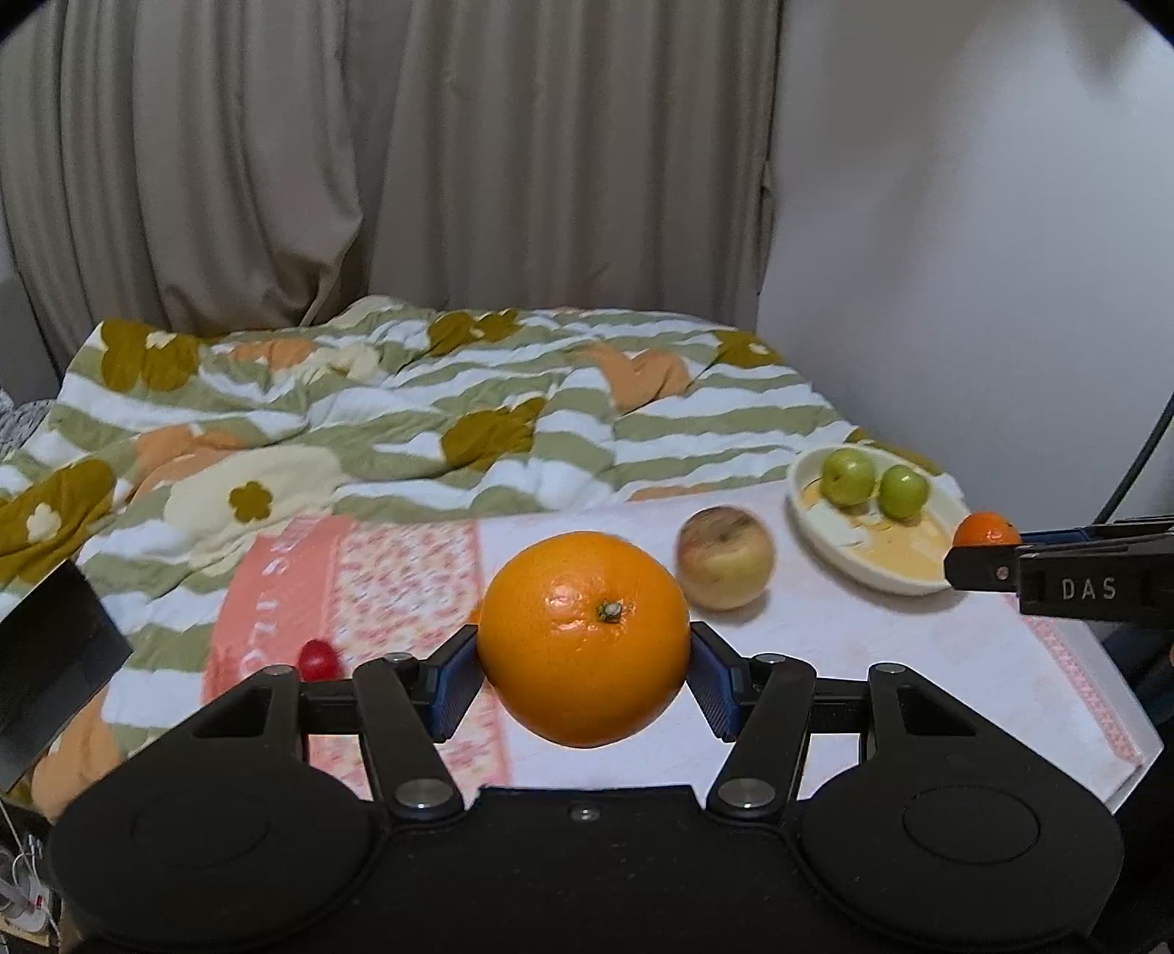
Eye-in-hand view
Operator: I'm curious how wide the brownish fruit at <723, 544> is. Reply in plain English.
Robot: The true width of the brownish fruit at <723, 544> is 6.7 centimeters.
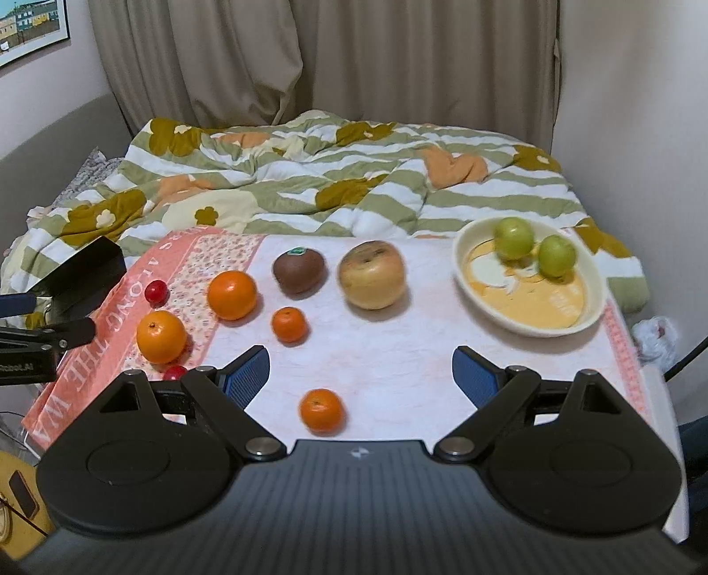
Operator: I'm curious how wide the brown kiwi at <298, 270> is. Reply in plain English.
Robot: The true width of the brown kiwi at <298, 270> is 5.9 centimeters.
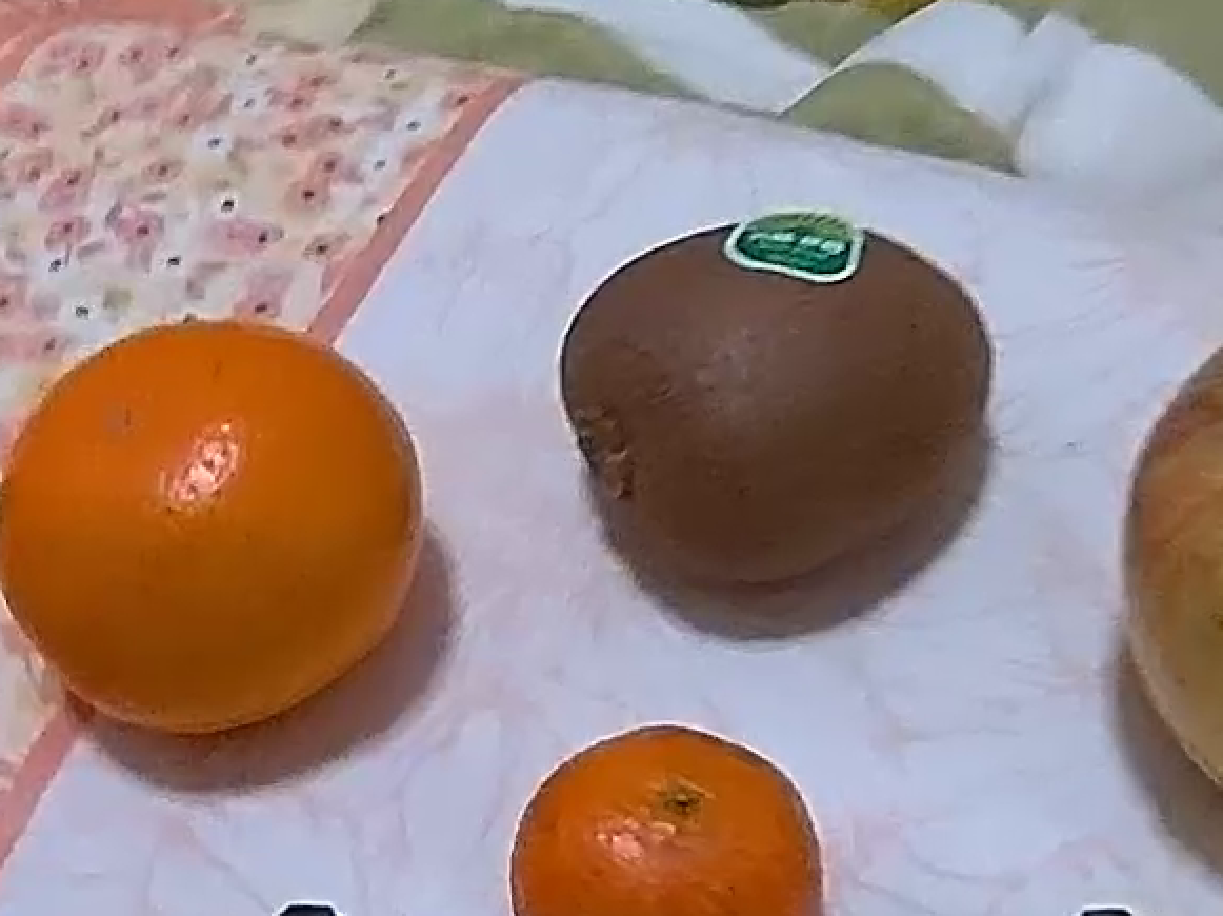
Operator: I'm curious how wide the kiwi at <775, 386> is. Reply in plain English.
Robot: The true width of the kiwi at <775, 386> is 6.0 centimeters.
